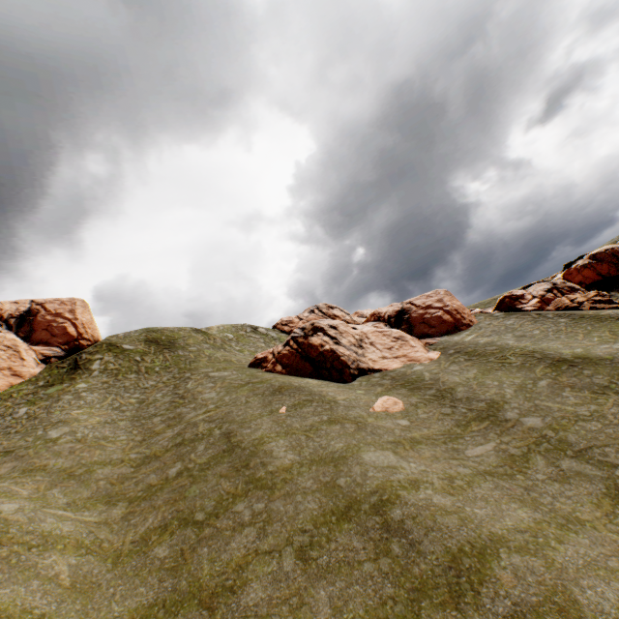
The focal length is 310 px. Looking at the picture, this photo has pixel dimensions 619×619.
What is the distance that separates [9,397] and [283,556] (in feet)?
109

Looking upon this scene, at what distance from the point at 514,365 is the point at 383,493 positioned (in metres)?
16.0

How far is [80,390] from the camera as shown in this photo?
29.1 metres

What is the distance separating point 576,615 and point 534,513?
3690 mm

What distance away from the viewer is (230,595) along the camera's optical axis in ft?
31.3

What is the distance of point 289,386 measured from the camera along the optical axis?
24844 millimetres

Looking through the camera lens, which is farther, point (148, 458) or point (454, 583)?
point (148, 458)

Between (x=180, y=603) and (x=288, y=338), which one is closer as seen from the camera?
(x=180, y=603)

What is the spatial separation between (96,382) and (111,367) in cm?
286

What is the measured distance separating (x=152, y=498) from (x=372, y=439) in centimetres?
1114

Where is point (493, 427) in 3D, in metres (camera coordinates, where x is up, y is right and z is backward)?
(-6.29, 9.87, -16.58)

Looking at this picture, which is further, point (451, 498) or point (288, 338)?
point (288, 338)

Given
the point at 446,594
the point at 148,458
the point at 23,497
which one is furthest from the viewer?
the point at 148,458

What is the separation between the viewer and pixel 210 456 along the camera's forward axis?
17.0 meters

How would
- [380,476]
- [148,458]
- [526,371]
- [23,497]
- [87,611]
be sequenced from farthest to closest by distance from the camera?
[526,371]
[148,458]
[23,497]
[380,476]
[87,611]

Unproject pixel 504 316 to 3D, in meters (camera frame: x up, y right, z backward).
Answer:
(-0.76, 20.31, -32.25)

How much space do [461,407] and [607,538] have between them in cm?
922

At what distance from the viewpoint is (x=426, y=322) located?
34.6 metres

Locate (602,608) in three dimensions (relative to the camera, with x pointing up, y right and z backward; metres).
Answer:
(-7.45, 7.29, -7.71)

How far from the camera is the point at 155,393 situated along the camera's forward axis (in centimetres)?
2898

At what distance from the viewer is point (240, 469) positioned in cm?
1511

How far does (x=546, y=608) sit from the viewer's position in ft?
25.8

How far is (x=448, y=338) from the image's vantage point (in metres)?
31.7
